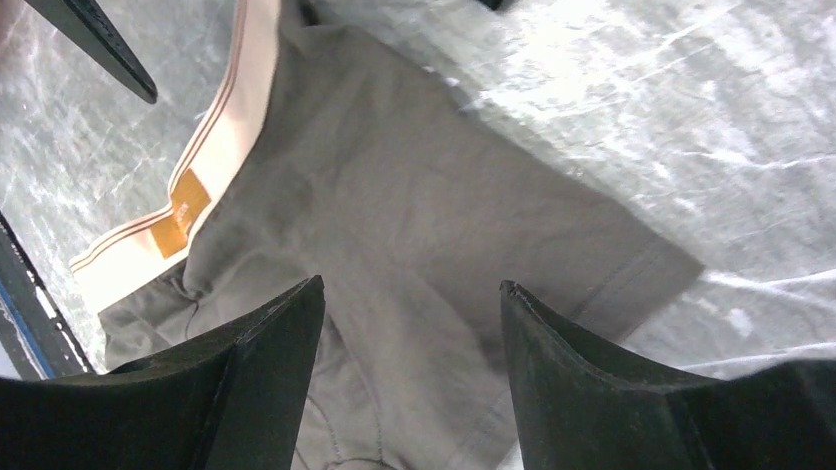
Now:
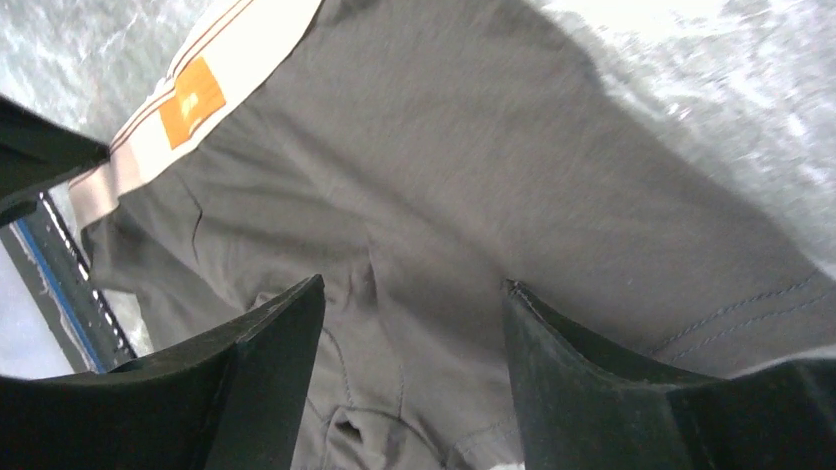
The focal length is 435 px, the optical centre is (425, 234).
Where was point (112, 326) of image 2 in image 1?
hidden
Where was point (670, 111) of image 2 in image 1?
[569, 172]
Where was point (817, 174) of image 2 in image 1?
[687, 203]
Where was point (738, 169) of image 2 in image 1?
[631, 208]
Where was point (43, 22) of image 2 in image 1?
[63, 175]
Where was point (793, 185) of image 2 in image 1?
[674, 214]
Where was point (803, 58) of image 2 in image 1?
[650, 120]
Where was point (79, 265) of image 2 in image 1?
hidden
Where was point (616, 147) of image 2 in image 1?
[535, 206]
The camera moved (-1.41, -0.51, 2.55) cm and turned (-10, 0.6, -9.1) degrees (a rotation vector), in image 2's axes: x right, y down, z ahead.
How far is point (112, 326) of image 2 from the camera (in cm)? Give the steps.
Same point in image 1: hidden, so can't triangulate
Depth: about 33.3 cm
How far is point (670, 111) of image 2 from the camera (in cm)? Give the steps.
Same point in image 1: (569, 172)
Lens distortion: small
With the camera's turn undone = (569, 172) rotated by (10, -0.6, 9.1) degrees = (584, 117)
Disparity in x = 584 - 670 = -86 px
Pixels from centre = 584 - 425 = 159 px
Depth = (focal length * move right - pixels from centre * move ahead) / disparity = (435 * (-1.41) - 159 * 2.55) / (-86) = (-613.35 - 405.45) / (-86) = -1018.8 / (-86) = 11.8 cm
